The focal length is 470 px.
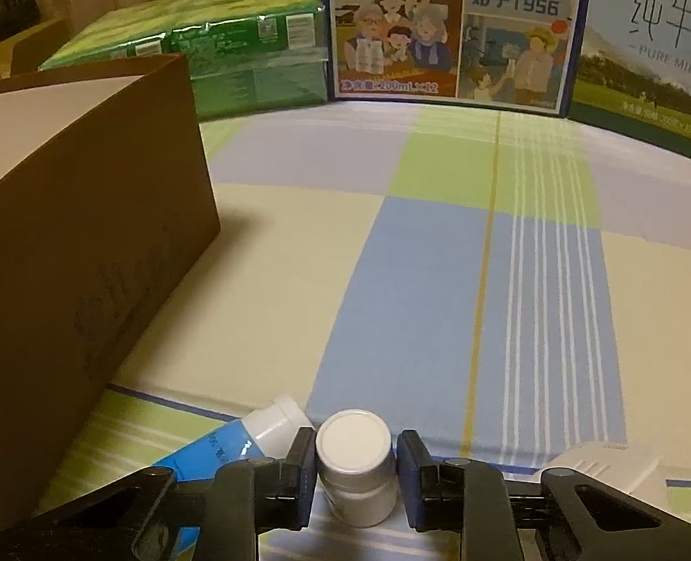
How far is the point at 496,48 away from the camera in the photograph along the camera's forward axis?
14.50 inches

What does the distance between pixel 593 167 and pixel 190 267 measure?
311mm

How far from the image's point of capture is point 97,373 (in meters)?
0.203

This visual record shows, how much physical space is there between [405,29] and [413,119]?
8.3 centimetres

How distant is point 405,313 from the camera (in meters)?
0.238

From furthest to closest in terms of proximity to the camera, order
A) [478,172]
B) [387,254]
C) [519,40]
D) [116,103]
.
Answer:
1. [519,40]
2. [478,172]
3. [387,254]
4. [116,103]

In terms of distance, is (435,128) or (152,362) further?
(435,128)

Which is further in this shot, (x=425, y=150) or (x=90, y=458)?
(x=425, y=150)

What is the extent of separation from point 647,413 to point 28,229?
0.914ft

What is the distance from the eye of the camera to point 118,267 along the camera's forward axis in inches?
8.09

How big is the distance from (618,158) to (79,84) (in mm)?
411

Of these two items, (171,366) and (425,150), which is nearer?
(171,366)

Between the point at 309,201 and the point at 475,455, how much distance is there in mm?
195

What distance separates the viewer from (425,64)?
38.9 centimetres

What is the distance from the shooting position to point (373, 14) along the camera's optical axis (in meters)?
0.362

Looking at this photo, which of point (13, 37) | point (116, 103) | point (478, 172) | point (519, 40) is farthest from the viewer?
point (13, 37)

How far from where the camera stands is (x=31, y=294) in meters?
0.156

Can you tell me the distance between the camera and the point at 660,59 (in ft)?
1.043

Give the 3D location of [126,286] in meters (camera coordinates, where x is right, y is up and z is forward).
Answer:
(-0.107, -0.001, 0.214)

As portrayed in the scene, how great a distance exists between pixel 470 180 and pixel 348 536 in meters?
0.250

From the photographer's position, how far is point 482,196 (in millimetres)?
308

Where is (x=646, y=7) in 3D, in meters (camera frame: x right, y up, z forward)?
(0.252, 0.243, 0.294)

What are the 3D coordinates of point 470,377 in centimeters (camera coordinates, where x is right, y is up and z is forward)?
(5.7, -4.4, 20.8)
